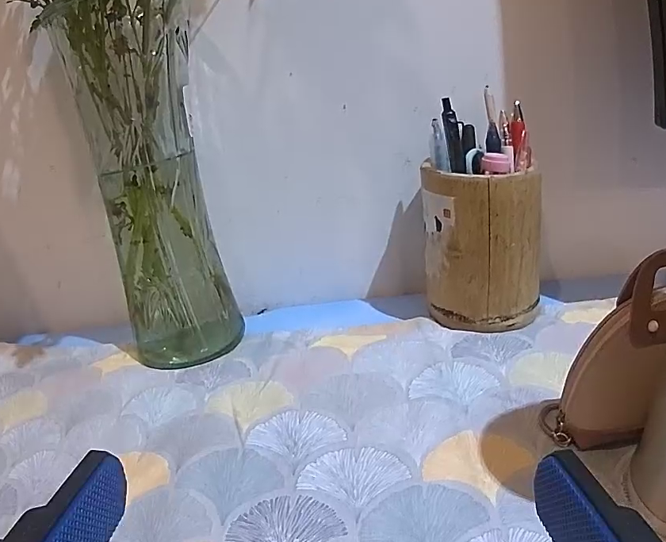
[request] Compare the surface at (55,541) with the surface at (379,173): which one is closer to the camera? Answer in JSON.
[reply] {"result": "surface at (55,541)"}
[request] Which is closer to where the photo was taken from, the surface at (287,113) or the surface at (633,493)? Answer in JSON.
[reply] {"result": "surface at (633,493)"}
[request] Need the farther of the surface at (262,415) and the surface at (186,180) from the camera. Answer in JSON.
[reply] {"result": "surface at (186,180)"}
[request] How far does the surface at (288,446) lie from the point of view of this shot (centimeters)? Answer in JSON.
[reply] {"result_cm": 25.3}
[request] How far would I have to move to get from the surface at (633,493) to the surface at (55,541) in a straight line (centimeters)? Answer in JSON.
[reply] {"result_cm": 23.1}
